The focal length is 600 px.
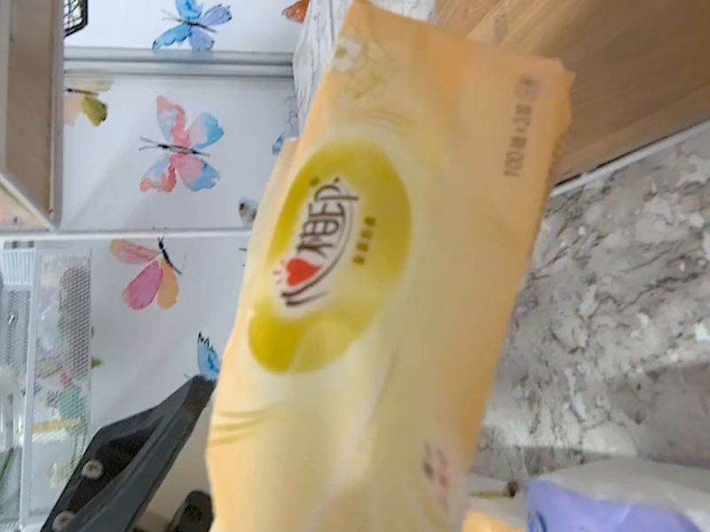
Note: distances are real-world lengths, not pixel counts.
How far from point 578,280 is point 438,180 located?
0.214m

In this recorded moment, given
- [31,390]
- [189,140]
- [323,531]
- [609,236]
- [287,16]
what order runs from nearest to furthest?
[323,531] < [609,236] < [31,390] < [287,16] < [189,140]

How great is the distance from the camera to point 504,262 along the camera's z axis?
3.27 inches

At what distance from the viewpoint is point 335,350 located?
0.079 meters

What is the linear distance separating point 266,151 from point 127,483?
77.6cm

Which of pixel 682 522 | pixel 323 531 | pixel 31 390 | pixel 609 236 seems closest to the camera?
pixel 323 531

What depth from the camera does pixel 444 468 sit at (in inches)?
2.95

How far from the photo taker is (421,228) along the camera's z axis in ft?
0.277

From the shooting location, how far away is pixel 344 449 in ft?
0.244

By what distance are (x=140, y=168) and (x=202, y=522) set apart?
2.369 ft

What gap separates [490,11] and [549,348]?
0.165m

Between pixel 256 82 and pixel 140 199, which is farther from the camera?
pixel 256 82

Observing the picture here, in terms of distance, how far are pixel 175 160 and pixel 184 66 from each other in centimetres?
13.4

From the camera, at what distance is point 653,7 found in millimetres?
208

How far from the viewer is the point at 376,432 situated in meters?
0.075

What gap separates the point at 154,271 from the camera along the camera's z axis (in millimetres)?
834

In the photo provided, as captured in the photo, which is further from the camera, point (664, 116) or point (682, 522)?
point (664, 116)

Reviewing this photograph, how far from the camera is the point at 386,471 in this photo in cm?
7.3

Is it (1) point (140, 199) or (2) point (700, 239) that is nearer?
(2) point (700, 239)

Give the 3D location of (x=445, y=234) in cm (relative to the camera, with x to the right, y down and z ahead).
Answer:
(1.2, -0.4, 8.4)

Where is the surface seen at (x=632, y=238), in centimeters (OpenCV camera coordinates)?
(11.1, -1.2, 24.6)

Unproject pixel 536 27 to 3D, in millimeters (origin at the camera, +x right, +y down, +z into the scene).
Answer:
(84, -104, 274)

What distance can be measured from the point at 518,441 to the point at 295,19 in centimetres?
66.6
